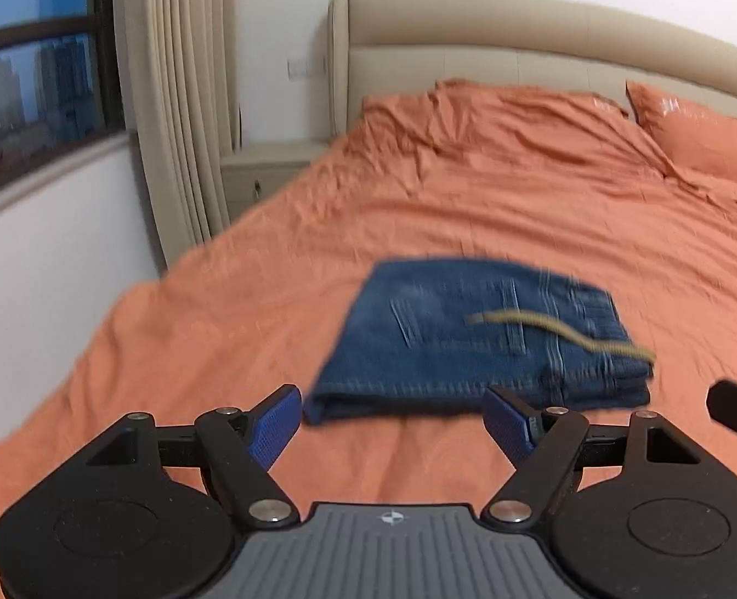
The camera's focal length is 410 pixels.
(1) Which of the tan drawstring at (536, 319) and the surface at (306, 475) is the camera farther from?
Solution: The tan drawstring at (536, 319)
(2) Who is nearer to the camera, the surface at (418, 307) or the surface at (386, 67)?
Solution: The surface at (418, 307)
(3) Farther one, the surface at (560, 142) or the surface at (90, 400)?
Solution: The surface at (560, 142)
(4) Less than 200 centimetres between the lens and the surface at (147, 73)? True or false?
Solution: True
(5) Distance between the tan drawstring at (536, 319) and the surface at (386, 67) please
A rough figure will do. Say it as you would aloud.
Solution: One hundred thirty-eight centimetres
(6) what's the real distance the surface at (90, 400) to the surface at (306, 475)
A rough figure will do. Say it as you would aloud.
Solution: Twenty-three centimetres
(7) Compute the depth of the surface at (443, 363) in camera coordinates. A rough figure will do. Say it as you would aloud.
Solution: Thirty-seven centimetres
